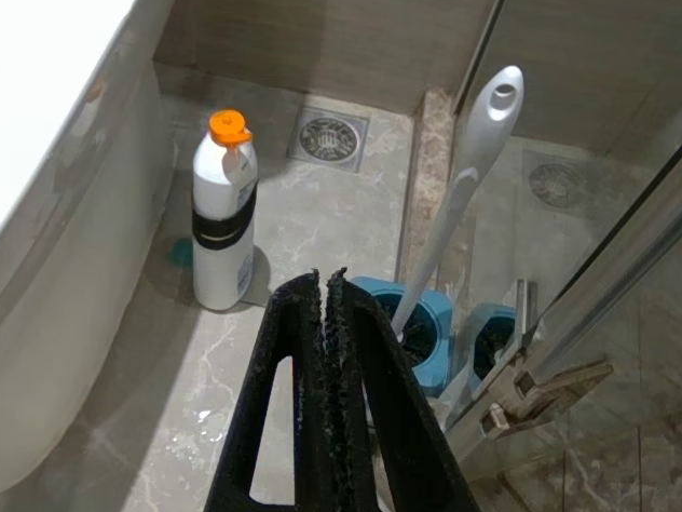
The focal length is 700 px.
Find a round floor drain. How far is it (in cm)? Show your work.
Location: (325, 134)
Edge pixels: (299, 132), (357, 146)
Size in the image = √((357 − 299)² + (146 − 132)²) = 60 px
Actual size ≈ 7.8 cm
Depth = focal length × actual size / size in the image = 700 × 7.8 / 60 = 91.0 cm
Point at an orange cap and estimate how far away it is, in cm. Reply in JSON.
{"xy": [230, 131], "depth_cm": 56.8}
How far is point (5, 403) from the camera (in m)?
0.587
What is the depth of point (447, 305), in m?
0.610
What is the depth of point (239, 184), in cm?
60.8
